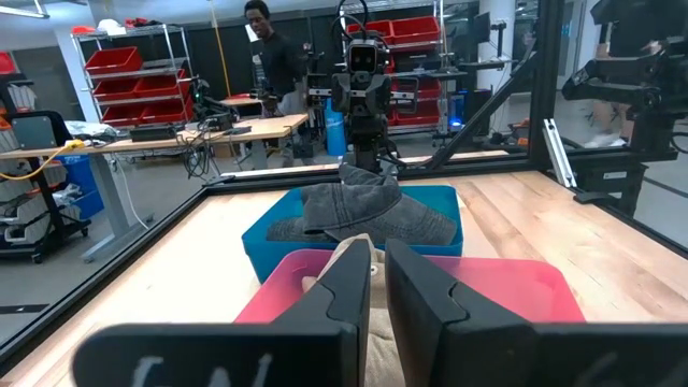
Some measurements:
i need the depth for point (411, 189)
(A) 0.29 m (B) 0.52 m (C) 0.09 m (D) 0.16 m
(B) 0.52 m
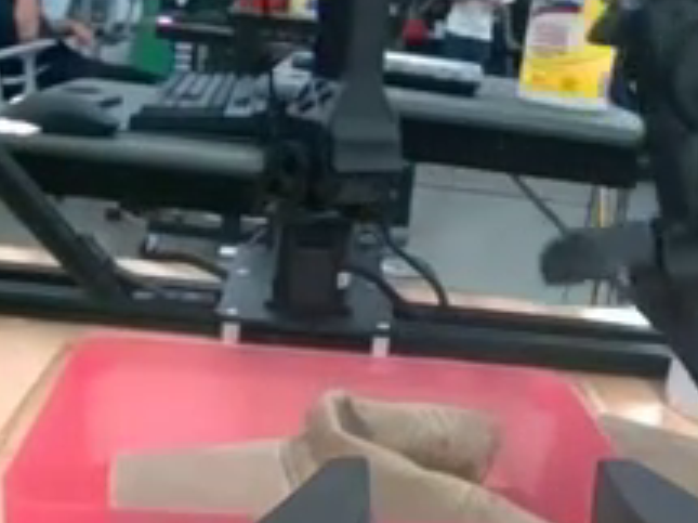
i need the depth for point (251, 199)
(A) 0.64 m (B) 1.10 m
(B) 1.10 m
